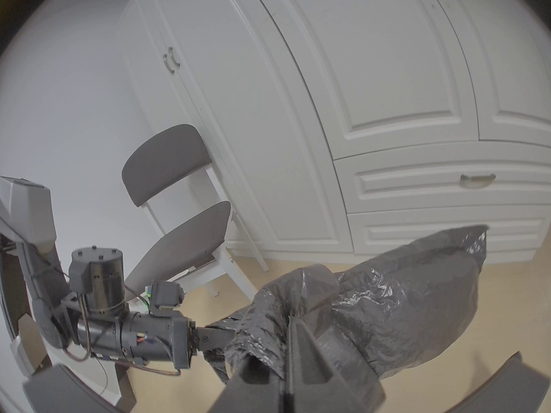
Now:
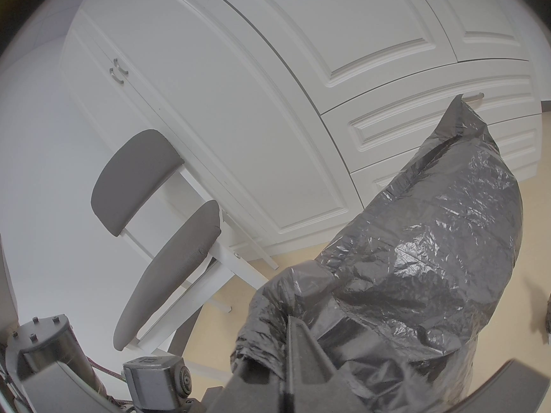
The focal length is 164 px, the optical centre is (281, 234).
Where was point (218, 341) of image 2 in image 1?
[198, 318]
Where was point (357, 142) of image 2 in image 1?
[359, 191]
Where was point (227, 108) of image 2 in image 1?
[258, 130]
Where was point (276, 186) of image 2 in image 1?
[283, 205]
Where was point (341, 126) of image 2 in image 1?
[349, 174]
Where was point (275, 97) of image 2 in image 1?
[299, 133]
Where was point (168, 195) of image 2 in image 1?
[191, 182]
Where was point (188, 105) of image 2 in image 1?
[226, 116]
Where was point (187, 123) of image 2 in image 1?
[222, 130]
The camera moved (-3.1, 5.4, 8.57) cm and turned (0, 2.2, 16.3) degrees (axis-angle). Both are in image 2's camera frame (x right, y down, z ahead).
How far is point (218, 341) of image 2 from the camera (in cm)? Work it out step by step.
Same point in image 1: (198, 318)
Lens distortion: too large to triangulate
Estimated depth ≈ 67.0 cm
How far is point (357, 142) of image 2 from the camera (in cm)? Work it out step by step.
Same point in image 1: (359, 191)
Lens distortion: too large to triangulate
Estimated depth ≈ 37.4 cm
